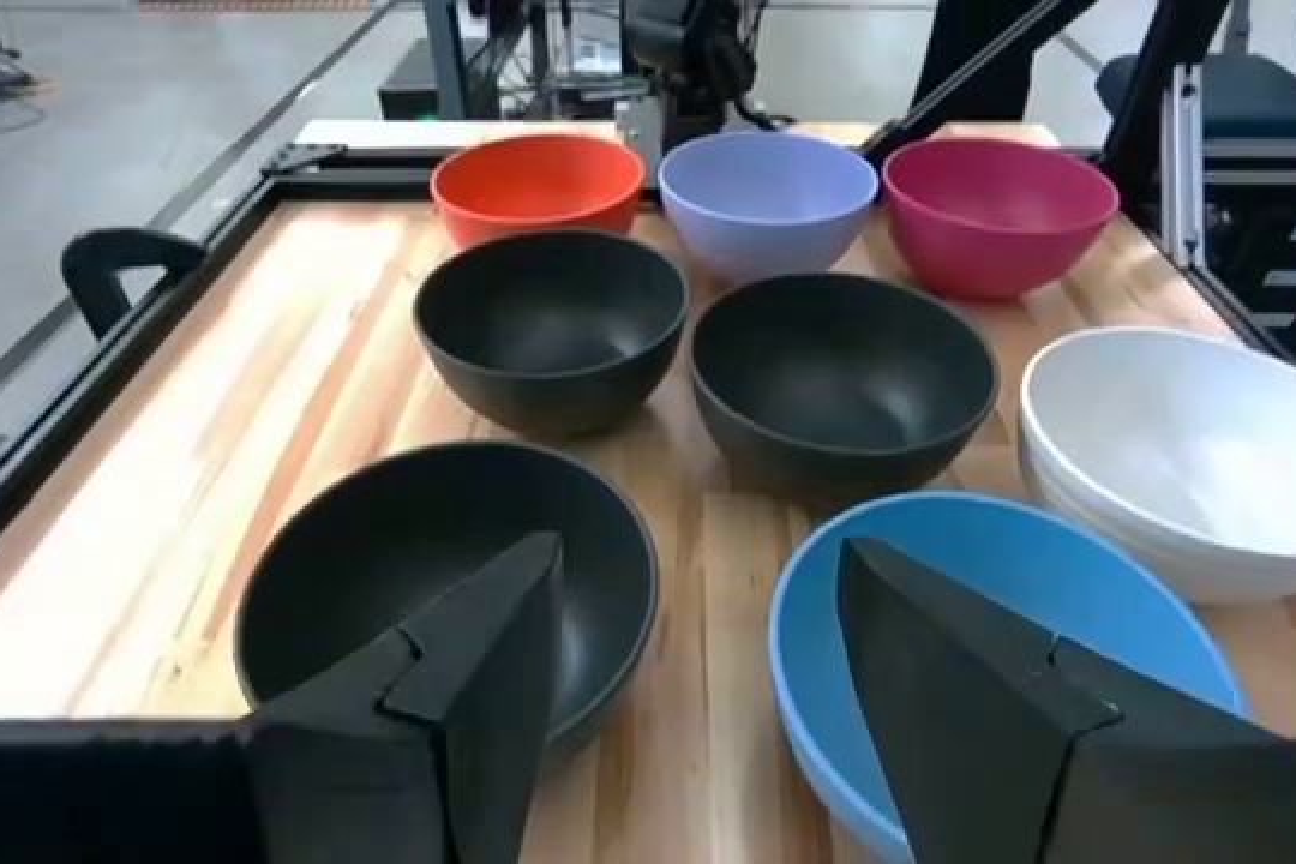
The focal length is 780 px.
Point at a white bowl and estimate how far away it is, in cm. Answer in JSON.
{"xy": [1191, 447], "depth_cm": 39.3}
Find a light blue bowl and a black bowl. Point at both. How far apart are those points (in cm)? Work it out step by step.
Light blue bowl: at (992, 541), depth ≈ 31.2 cm
Black bowl: at (550, 313), depth ≈ 49.2 cm
Difference across the image ≈ 23.2 cm
Depth difference = 49.2 - 31.2 = 18.0 cm
Distance = √(difference across the image² + depth difference²) = √(23.2² + 18.0²) = 29.4 cm
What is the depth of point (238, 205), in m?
0.65
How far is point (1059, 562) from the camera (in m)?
0.30
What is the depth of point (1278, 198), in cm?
65.9
